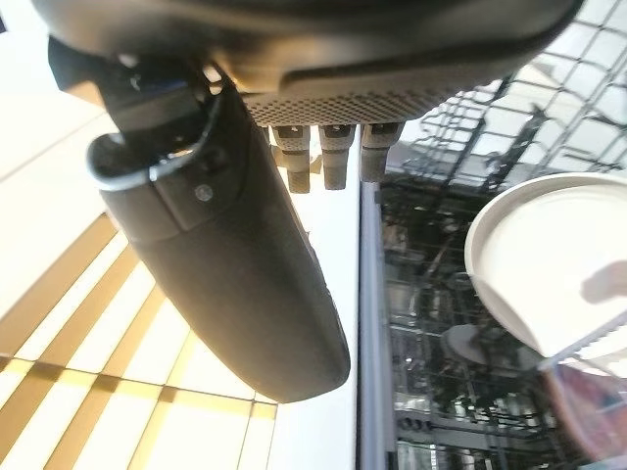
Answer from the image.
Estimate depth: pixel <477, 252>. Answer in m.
Around 0.360 meters.
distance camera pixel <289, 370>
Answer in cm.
Around 8.0 centimeters.
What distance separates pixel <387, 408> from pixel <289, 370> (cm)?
Around 20.3 centimeters.
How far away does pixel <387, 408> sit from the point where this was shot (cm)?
Around 24.4 centimeters.
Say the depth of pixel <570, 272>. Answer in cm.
Around 31.0 centimeters.
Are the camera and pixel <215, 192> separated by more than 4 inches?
No.
